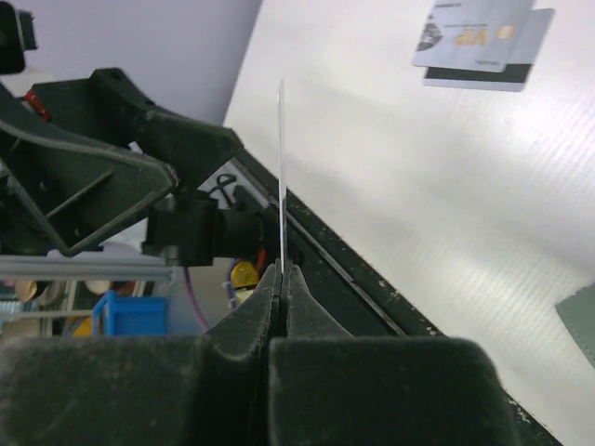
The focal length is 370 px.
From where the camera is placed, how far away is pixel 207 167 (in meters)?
0.23

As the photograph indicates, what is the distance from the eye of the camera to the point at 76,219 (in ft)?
0.64

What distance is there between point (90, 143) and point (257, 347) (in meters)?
0.15

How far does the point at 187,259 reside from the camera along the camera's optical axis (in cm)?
38.9

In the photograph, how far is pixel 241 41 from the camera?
636 mm

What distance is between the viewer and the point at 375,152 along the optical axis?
342 mm

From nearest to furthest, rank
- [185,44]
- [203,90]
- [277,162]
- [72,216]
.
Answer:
1. [72,216]
2. [277,162]
3. [185,44]
4. [203,90]

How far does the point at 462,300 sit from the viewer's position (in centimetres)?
26.2

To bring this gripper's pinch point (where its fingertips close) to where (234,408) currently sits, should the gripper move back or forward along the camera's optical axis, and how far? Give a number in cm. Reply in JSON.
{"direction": "back", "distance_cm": 9.8}

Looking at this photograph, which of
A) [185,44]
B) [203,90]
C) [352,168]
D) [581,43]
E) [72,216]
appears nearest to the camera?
[72,216]

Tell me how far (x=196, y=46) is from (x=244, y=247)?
376 mm

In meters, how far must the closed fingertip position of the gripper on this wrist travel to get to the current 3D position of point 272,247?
0.31

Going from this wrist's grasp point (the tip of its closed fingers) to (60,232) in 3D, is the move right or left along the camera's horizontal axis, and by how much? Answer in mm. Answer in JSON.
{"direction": "left", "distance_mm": 119}

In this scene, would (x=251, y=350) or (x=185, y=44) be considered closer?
(x=251, y=350)

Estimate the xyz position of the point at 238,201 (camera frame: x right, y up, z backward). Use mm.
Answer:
(-91, 35, -541)

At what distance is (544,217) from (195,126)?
22.1 centimetres

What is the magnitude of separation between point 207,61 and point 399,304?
1.747 feet

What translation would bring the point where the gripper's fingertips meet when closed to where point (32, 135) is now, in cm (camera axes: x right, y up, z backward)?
(-12.4, 6.3, -2.6)

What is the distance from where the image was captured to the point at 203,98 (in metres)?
0.66

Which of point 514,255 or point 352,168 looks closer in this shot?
point 514,255

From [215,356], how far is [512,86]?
0.923 ft

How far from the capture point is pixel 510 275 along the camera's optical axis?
237 millimetres

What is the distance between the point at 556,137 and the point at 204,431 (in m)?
0.26

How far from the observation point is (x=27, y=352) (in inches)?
1.31

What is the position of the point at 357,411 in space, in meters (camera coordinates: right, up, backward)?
(0.005, -0.015, -0.030)

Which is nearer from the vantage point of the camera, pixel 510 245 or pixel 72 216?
pixel 72 216

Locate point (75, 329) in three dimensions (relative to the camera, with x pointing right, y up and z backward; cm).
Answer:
(-134.3, -62.6, -216.2)
